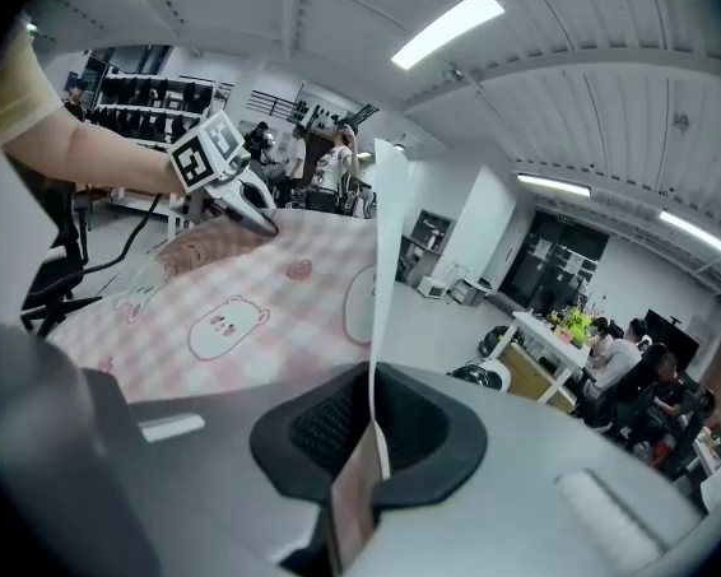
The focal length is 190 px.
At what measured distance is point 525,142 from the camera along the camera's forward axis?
64.33 inches

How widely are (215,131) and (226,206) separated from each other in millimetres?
104

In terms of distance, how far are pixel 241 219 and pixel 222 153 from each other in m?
0.098

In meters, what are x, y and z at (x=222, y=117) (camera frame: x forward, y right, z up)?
(0.173, -0.194, 0.224)

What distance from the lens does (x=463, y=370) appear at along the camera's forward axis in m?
1.086

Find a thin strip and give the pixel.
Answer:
[384, 254]

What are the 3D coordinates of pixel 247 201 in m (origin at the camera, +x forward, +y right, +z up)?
(0.255, -0.174, 0.128)

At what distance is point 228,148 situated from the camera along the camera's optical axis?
197 mm

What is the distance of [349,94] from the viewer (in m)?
2.220

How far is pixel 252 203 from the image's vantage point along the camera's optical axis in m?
0.285

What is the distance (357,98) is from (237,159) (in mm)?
3525

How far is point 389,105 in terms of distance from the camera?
2247 millimetres

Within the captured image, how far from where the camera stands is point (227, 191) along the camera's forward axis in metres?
0.225

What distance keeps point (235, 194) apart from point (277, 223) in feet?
0.252

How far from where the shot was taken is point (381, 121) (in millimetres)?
2527
